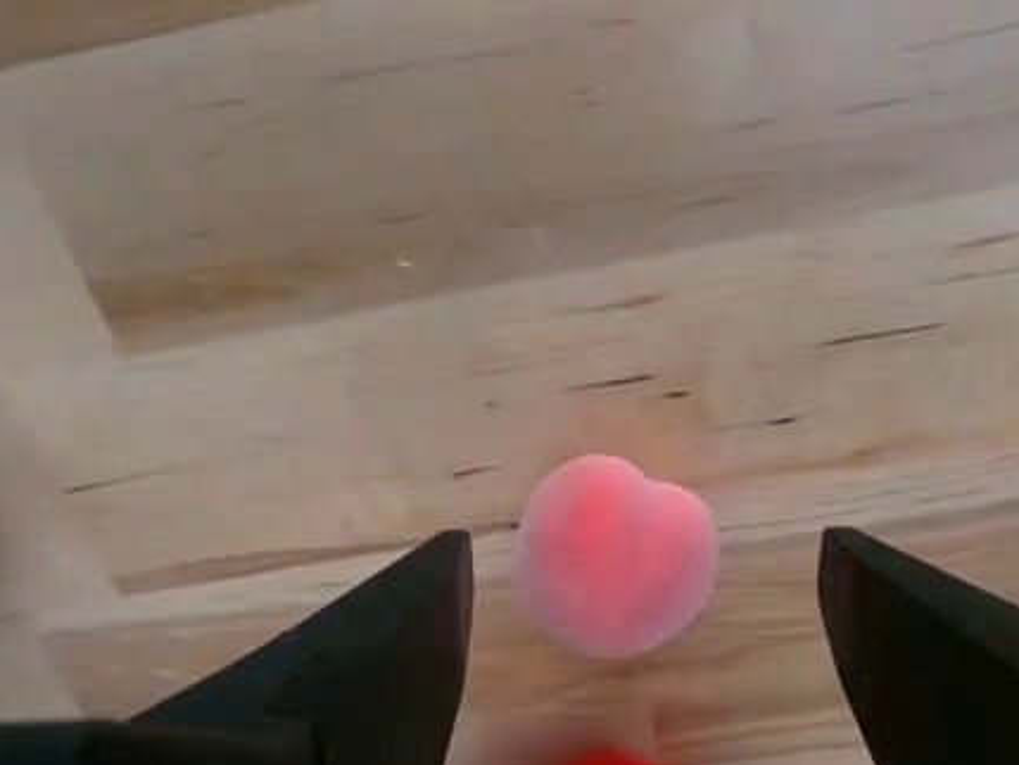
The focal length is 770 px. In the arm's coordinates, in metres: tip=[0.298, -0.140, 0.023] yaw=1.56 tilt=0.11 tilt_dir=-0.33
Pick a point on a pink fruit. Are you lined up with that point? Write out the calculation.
Pink fruit: pixel (618, 530)
Where the gripper would land: (648, 475)
Error right in the image ~ -0.005 m
Error up in the image ~ -0.006 m
Image right, in the arm's axes = (cos(yaw), sin(yaw)) = (cos(1.56), sin(1.56)) = (0.011, 1.000)
Image up, in the arm's axes = (-sin(yaw), cos(yaw)) = (-1.000, 0.011)
Move = error right * image right + error up * image up = -0.005 * (0.011, 1.000) + (-0.006) * (-1.000, 0.011) = (0.006, -0.005) m
Goal = tip + move = (0.298, -0.140) + (0.006, -0.005) = (0.304, -0.145) m
Length of the move = sqrt(0.006**2 + (-0.005)**2) = 0.008 m
Lined up (within 0.02 m)? 0.008 < 0.02, so yes
